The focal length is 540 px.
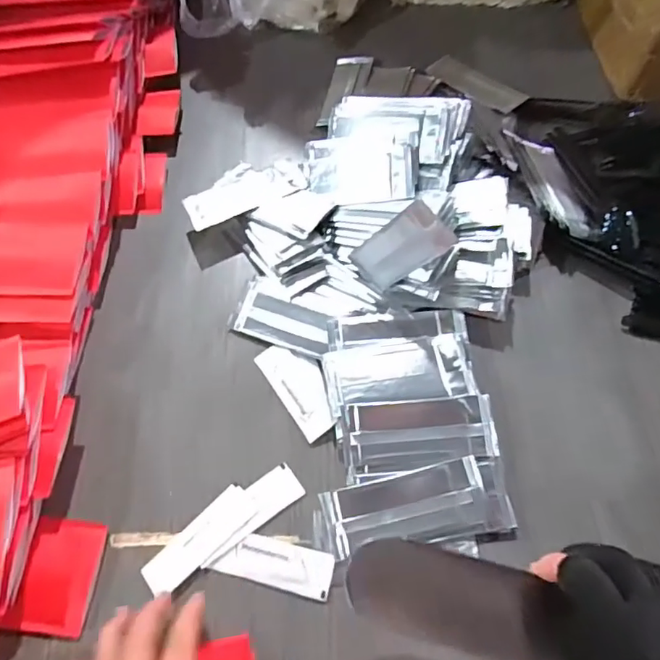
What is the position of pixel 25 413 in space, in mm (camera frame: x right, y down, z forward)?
(-225, 60, 399)

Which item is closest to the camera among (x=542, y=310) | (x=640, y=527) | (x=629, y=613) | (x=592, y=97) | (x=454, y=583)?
(x=629, y=613)

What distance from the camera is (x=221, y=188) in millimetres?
533

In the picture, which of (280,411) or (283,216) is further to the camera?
(283,216)

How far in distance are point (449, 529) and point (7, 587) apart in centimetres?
31.9

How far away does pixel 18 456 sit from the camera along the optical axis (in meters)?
0.41

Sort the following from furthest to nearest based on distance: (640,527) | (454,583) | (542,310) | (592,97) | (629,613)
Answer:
(592,97)
(542,310)
(640,527)
(454,583)
(629,613)

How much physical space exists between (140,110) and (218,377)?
338mm

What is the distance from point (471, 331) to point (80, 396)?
0.36m

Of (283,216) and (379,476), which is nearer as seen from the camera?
(379,476)

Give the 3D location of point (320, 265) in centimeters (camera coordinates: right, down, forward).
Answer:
(-1.0, -6.4, 51.9)

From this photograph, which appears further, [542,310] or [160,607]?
[542,310]

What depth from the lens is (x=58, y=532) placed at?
42.8 centimetres

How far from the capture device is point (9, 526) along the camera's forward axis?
387 millimetres

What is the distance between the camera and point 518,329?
0.50 meters

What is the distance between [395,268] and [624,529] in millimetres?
271

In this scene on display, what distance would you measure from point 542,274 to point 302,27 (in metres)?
0.46

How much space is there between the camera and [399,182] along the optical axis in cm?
49.9

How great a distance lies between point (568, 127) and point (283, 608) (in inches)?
22.51

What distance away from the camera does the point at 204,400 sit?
47.7 centimetres

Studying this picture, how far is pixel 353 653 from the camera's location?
0.40 m

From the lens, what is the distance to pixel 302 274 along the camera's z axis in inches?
20.02

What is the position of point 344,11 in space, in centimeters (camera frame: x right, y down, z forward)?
(1.9, -42.0, 67.2)
